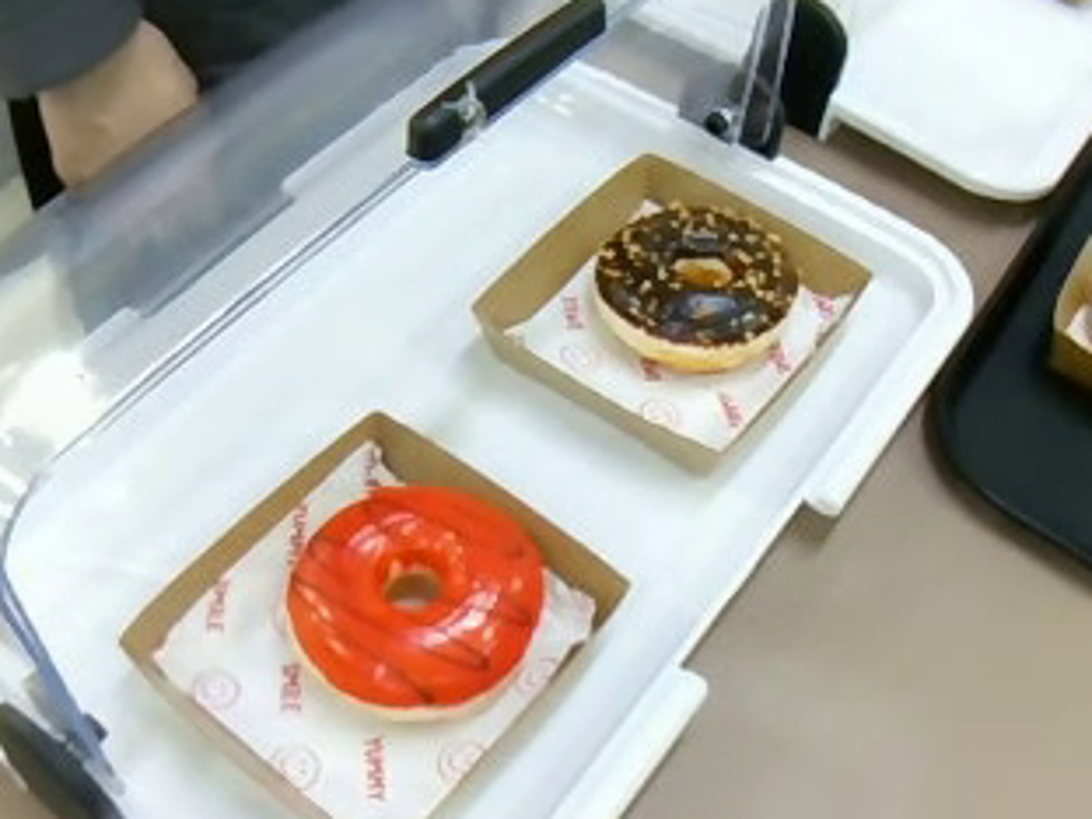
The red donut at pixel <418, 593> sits 18.4 in from the camera.
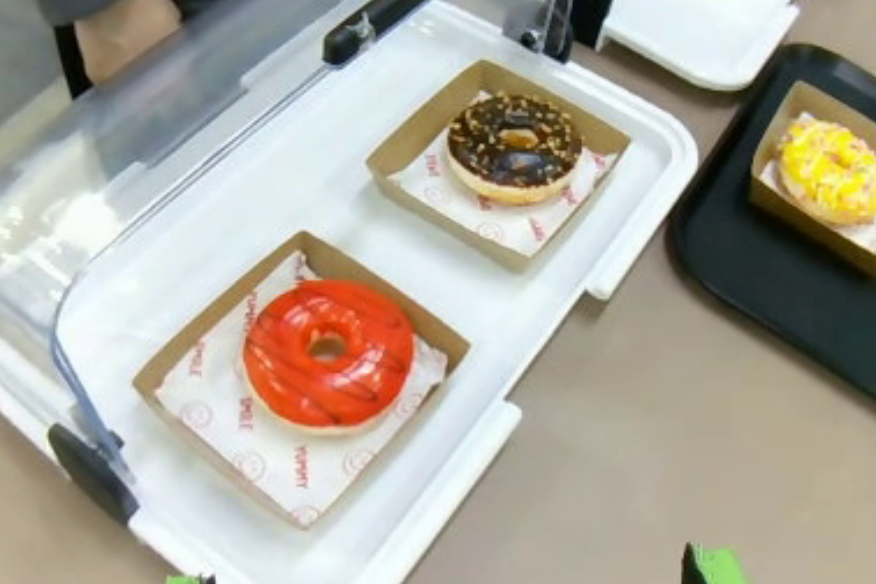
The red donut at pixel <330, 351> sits 18.4 in from the camera.
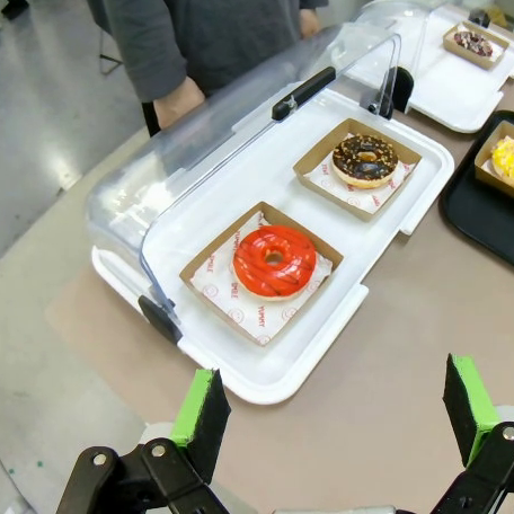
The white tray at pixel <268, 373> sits 16.5 in from the camera.
